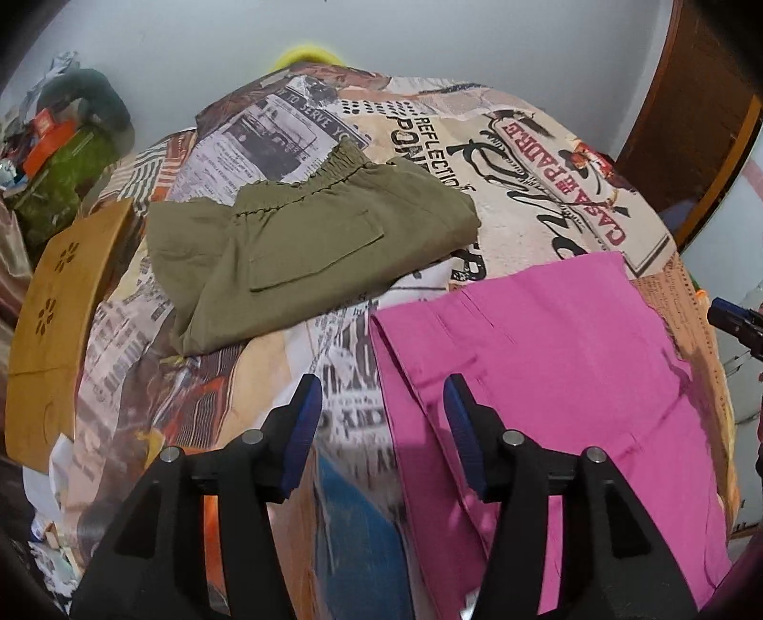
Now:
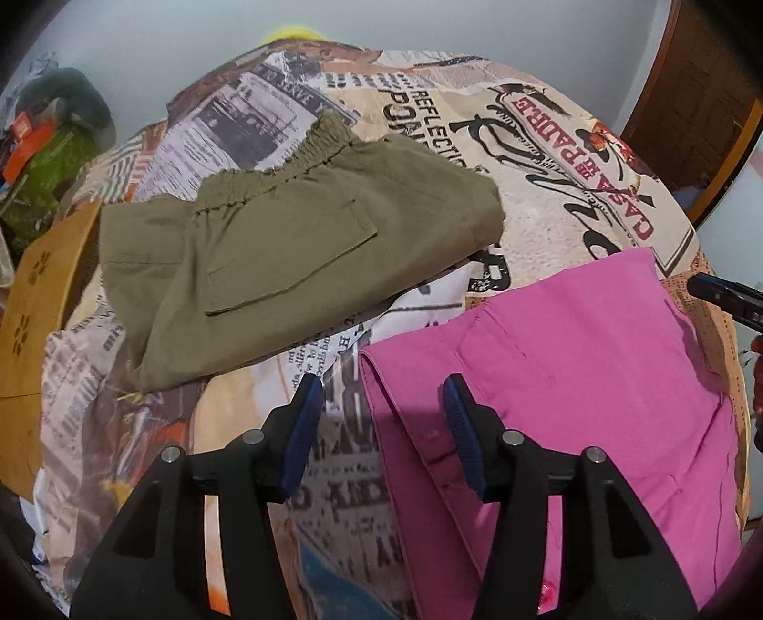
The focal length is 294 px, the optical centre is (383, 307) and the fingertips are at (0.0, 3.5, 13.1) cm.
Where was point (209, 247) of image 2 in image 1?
[249, 241]
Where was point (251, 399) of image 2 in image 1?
[284, 355]
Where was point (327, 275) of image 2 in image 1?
[346, 264]
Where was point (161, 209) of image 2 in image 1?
[202, 210]
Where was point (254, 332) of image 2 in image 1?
[288, 304]
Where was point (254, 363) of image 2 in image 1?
[287, 328]
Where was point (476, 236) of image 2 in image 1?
[455, 238]
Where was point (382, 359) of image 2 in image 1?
[385, 320]
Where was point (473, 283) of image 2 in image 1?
[455, 273]
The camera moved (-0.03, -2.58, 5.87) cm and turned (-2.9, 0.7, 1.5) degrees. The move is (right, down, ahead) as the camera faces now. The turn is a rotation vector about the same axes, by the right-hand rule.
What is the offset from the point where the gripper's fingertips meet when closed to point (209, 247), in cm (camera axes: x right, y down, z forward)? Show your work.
Same point in image 1: (249, 241)
Lens distortion: too large to triangulate
Depth by eye ≈ 19.6 cm
Right of the camera ≈ -13.5 cm
Down from the camera ≈ -4.6 cm
Offset = (right, down, depth) - fingertips = (-13.5, -4.6, 19.6) - (0.0, 3.5, 13.1) = (-13.5, -8.1, 6.5) cm
Between the fingers? no
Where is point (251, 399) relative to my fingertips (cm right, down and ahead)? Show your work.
Same point in image 1: (284, 355)
Lens distortion: too large to triangulate
Depth by eye ≈ 14.7 cm
Right of the camera ≈ -7.4 cm
Down from the camera ≈ 5.2 cm
Offset = (right, down, depth) - fingertips = (-7.4, 5.2, 14.7) - (0.0, 3.5, 13.1) = (-7.4, 1.7, 1.6) cm
Between the fingers? no
